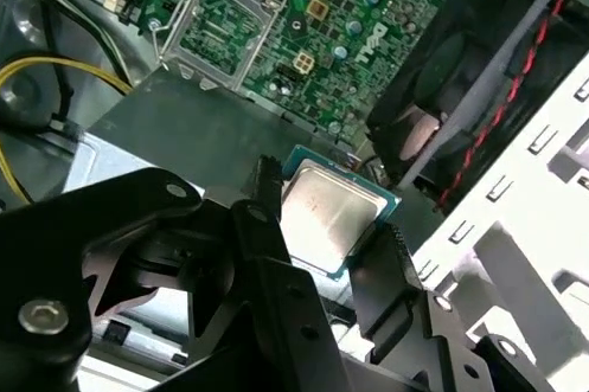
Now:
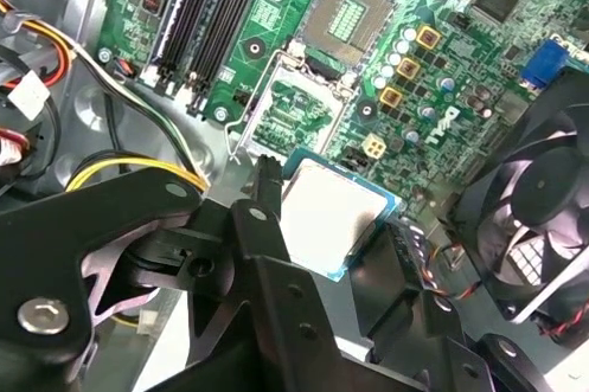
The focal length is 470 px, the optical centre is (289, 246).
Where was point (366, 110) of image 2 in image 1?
[296, 25]
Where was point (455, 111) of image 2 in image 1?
[383, 28]
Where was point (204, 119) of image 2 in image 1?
[140, 32]
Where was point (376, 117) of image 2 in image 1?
[306, 33]
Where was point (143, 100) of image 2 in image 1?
[79, 8]
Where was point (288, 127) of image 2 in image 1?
[221, 41]
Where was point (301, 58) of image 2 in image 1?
out of view
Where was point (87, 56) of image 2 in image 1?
out of view
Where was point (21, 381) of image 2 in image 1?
on the gripper
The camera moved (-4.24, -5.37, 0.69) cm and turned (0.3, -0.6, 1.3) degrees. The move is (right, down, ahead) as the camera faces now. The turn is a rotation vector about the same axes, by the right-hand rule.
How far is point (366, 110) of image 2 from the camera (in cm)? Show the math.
Match in image 1: (296, 25)
Lens distortion: small
With the camera's turn undone = (296, 25) rotated by (-0.3, 0.6, -1.3) degrees = (296, 28)
Parallax in y = 28 - 110 = -82 px
Pixels from centre = 28 - 246 = -218 px
Depth = (focal length · move down - pixels from centre · move ahead) / parallax = (470 · (-5.37) - (-218) · 0.69) / (-82) = (-2523.9 - (-150.42)) / (-82) = -2373.48 / (-82) = 28.9 cm
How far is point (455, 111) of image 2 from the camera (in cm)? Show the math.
Match in image 1: (383, 28)
Lens distortion: small
With the camera's turn undone = (383, 28) rotated by (-0.3, 0.6, -1.3) degrees = (383, 28)
Parallax in y = 28 - 111 = -83 px
Pixels from centre = 28 - 246 = -218 px
Depth = (focal length · move down - pixels from centre · move ahead) / parallax = (470 · (-5.37) - (-218) · 0.69) / (-83) = (-2523.9 - (-150.42)) / (-83) = -2373.48 / (-83) = 28.6 cm
